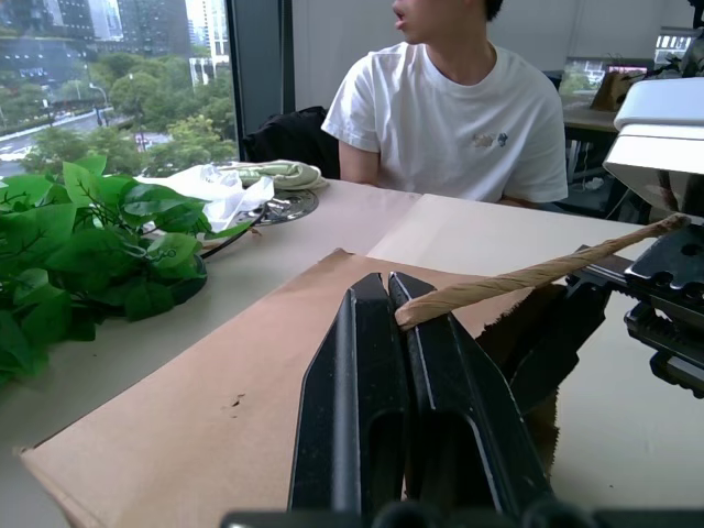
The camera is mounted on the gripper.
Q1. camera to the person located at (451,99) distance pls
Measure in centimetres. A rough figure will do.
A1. roughly 85cm

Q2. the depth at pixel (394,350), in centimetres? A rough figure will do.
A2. roughly 7cm

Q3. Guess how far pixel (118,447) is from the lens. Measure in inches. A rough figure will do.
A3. roughly 5in

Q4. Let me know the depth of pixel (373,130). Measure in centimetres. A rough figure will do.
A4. roughly 90cm

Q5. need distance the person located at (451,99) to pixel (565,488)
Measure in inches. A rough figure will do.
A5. roughly 30in

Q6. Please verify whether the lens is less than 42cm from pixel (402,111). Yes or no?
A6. no

